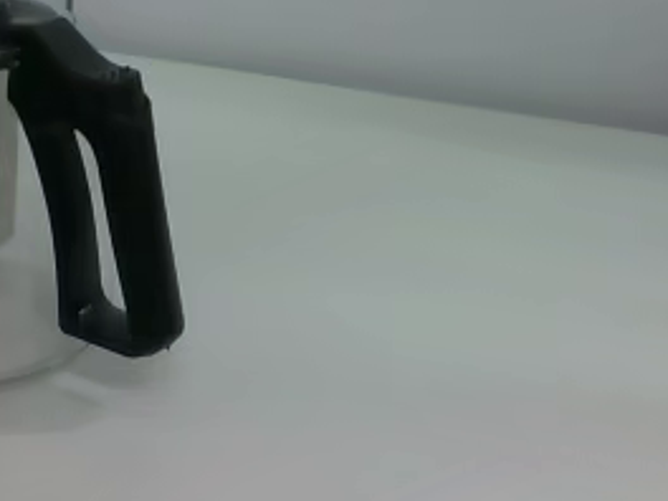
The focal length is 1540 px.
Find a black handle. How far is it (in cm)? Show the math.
Position in the image: (67, 89)
Edge pixels: (60, 15), (138, 356)
Size in pixels = sqrt((138 - 60)^2 + (356 - 15)^2) = 350 px
True size: about 11.1 cm
Distance = focal length * true size / size in pixels = 1540 * 11.1 / 350 = 48.8 cm
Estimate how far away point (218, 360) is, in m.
0.54
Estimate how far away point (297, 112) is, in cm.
83.7
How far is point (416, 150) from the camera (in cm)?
78.5
